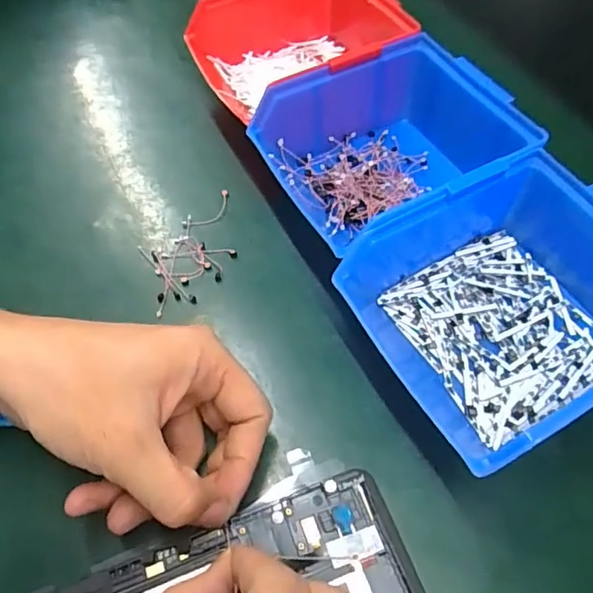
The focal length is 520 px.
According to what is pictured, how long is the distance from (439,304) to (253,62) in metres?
0.242

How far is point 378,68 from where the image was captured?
13.53 inches

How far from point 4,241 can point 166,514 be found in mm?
232

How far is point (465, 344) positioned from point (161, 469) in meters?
0.179

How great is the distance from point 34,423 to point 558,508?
239mm

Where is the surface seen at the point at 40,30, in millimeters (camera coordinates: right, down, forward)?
(-241, -250, 480)

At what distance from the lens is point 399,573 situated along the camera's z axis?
21.7 centimetres

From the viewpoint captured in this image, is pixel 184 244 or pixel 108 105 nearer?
pixel 184 244

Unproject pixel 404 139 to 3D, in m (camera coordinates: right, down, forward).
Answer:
(0.078, -0.114, 0.377)

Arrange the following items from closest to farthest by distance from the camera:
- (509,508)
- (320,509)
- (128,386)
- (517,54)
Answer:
(128,386), (320,509), (509,508), (517,54)

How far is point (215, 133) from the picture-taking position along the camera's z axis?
0.394m

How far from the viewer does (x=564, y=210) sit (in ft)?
0.950

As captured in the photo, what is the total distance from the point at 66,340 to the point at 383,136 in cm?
26.5

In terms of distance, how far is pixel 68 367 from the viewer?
0.204 metres

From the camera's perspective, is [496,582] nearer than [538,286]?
Yes

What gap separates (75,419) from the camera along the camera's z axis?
0.195 metres

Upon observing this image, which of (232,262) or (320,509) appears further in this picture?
(232,262)

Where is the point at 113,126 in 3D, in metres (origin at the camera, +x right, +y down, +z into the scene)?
(-0.142, -0.132, 0.399)

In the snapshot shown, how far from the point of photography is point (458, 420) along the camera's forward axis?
27.2 centimetres

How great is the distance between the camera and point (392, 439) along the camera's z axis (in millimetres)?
273

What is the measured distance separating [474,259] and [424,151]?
0.095 meters

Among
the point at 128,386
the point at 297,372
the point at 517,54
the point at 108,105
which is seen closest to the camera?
the point at 128,386

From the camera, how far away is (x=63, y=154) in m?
0.382
